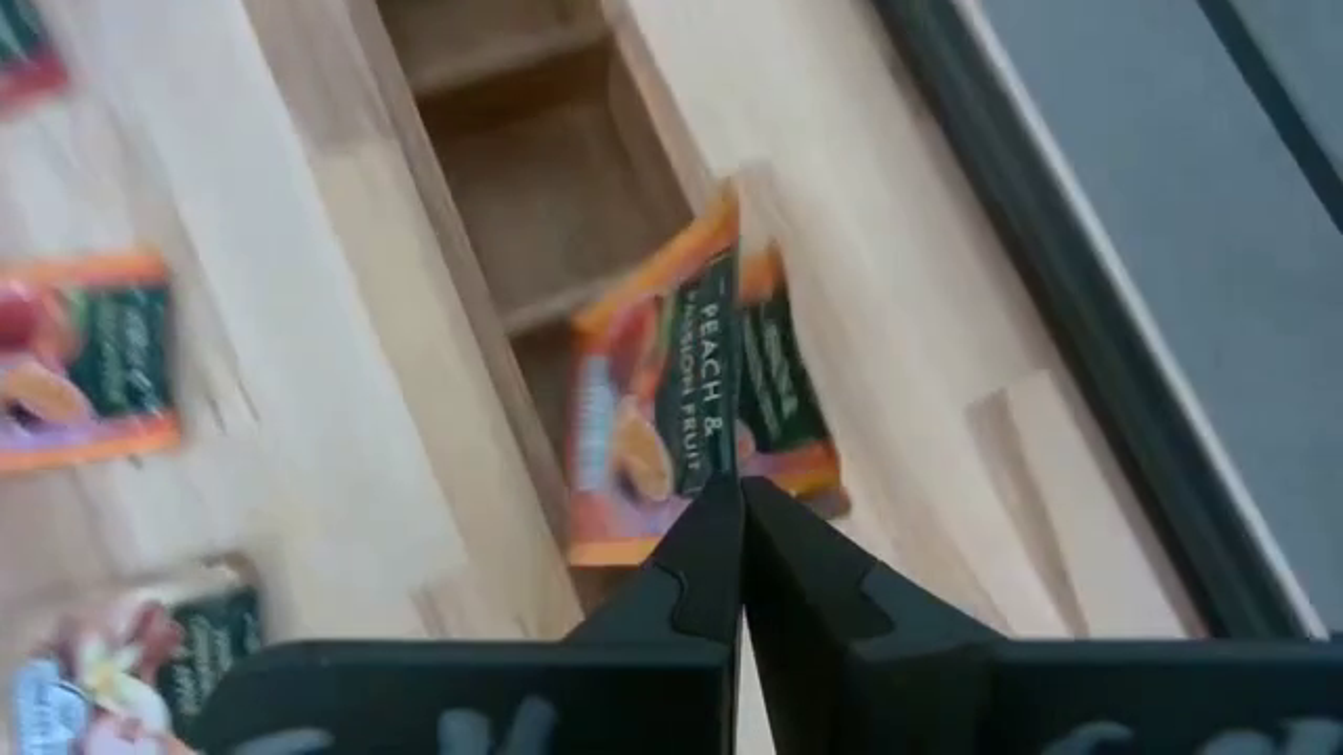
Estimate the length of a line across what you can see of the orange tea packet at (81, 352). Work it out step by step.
Actual size ~ 6.5 cm
Endpoints: (75, 260), (90, 459)
Size in the image = sqrt((90 - 75)**2 + (459 - 260)**2) = 200 px
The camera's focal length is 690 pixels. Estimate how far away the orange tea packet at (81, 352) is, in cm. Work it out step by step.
Distance = focal length * actual size / size in the image = 690 * 6.5 / 200 = 22.4 cm
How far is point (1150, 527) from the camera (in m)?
0.254
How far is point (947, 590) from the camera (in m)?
0.239
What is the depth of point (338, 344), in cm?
22.6
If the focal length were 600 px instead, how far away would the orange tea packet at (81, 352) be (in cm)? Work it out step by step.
Distance = focal length * actual size / size in the image = 600 * 6.5 / 200 = 19.5 cm
